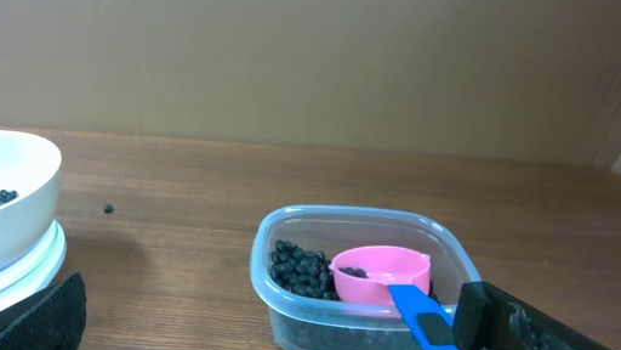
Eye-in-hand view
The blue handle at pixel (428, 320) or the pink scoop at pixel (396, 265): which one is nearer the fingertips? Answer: The blue handle
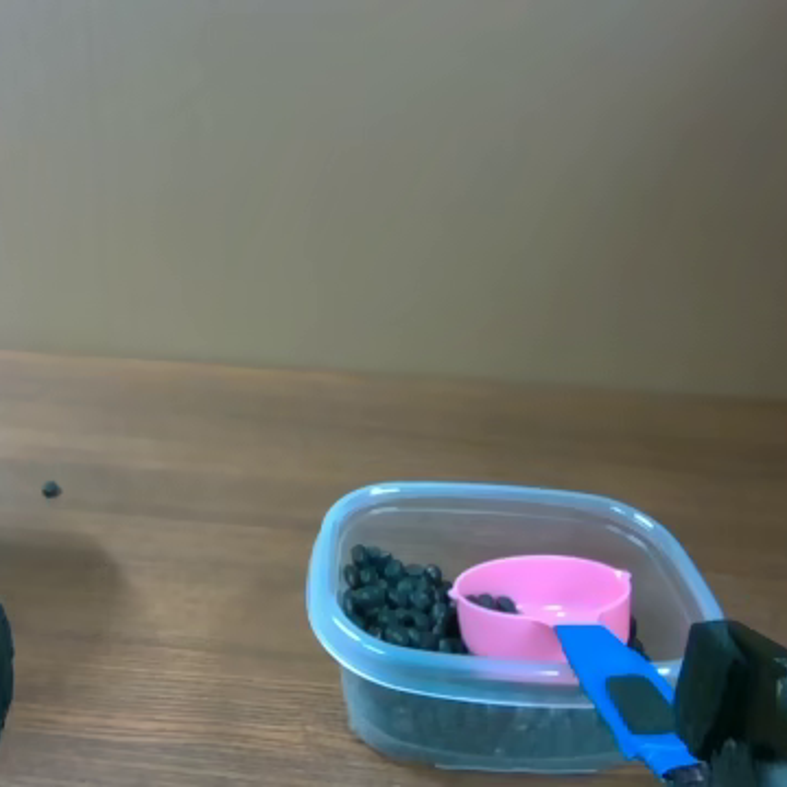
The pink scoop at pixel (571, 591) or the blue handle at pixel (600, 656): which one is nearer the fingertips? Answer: The blue handle
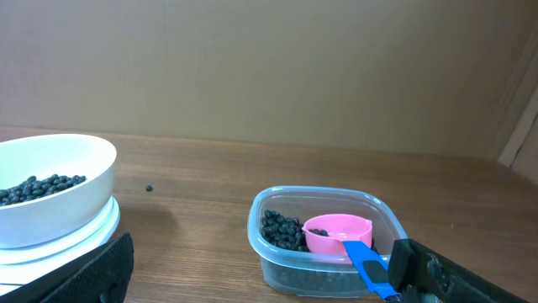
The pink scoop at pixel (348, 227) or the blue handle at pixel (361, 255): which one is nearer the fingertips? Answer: The blue handle
